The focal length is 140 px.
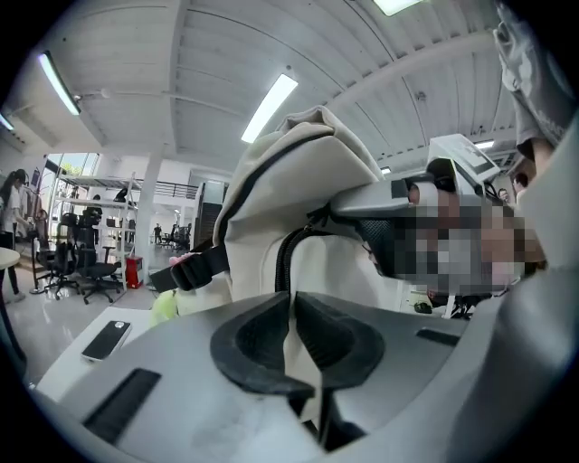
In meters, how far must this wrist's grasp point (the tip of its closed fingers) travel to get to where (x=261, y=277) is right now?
0.036

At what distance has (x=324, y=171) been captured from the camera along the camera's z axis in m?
0.106

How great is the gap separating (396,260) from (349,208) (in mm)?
72

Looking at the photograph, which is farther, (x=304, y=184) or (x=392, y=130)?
(x=392, y=130)

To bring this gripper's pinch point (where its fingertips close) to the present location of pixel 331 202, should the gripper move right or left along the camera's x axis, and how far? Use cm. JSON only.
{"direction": "right", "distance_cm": 3.5}

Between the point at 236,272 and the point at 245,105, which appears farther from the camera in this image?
the point at 245,105

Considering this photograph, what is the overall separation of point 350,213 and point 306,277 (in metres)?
0.074

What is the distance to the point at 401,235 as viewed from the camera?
0.107 m

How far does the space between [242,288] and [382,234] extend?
0.148m

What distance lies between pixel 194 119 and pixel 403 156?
421.2 cm

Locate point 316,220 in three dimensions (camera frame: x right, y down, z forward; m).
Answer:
(0.027, -0.007, 0.141)

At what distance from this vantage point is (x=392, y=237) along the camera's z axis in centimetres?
11.5

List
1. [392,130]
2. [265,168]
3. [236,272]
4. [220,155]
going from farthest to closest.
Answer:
1. [220,155]
2. [392,130]
3. [236,272]
4. [265,168]

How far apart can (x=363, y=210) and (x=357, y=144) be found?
61mm

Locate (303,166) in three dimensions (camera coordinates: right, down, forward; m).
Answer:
(0.010, -0.046, 0.099)

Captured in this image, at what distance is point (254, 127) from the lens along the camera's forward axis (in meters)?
1.545

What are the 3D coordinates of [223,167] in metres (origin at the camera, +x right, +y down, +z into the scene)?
(-1.589, -1.397, 2.887)

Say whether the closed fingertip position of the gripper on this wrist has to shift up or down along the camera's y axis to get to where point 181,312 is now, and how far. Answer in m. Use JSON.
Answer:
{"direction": "down", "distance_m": 0.036}

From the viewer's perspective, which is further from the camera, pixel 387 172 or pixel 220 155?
pixel 220 155

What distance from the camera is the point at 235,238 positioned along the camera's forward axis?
0.433 ft

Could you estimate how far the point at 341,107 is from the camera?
1.364 m

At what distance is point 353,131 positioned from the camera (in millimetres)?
2010

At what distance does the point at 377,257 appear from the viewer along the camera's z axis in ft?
0.429

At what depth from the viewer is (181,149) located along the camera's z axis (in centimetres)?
229.1

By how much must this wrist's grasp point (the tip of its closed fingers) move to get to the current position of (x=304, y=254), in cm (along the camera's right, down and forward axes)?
(0.5, -2.8, 1.2)

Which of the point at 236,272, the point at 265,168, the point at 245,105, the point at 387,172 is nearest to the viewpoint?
the point at 265,168

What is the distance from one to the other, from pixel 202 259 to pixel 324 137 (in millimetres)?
147
